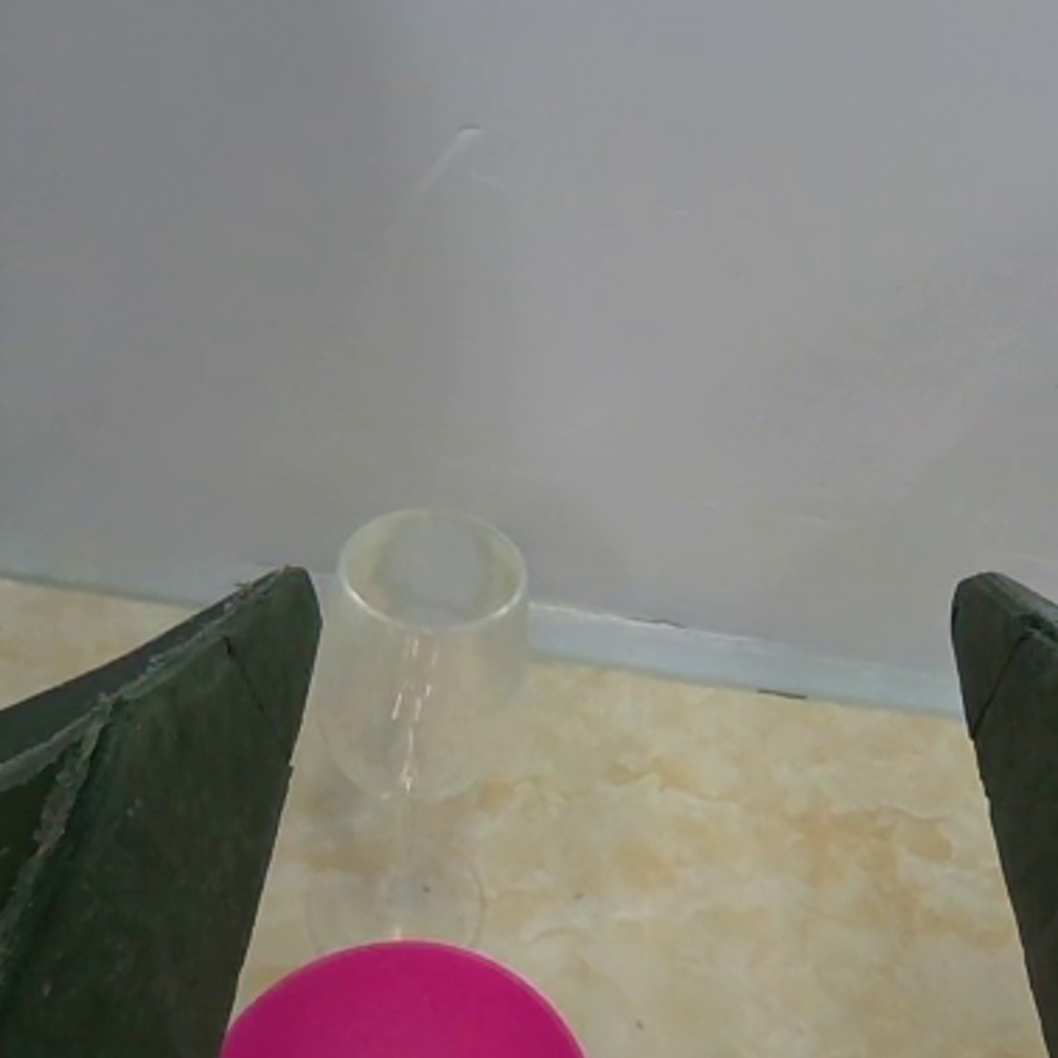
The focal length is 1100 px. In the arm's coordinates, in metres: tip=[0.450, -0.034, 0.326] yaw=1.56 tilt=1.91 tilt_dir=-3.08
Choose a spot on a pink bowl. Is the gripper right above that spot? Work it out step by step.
Pink bowl: at (380, 1034)
Going straight down, the gripper lands: below the image
Error right in the image: about -0.031 m
Error up in the image: about 0.030 m
Image right, in the arm's axes = (cos(yaw), sin(yaw)) = (cos(1.56), sin(1.56)) = (0.011, 1.000)
Image up, in the arm's axes = (-sin(yaw), cos(yaw)) = (-1.000, 0.011)
Move = error right * image right + error up * image up = -0.031 * (0.011, 1.000) + 0.030 * (-1.000, 0.011) = (-0.030, -0.031) m
Goal = tip + move = (0.450, -0.034) + (-0.030, -0.031) = (0.420, -0.065) m
Length of the move = sqrt((-0.030)^2 + (-0.031)^2) = 0.043 m
Lined up (within 0.02 m)? 0.043 >= 0.02, so no
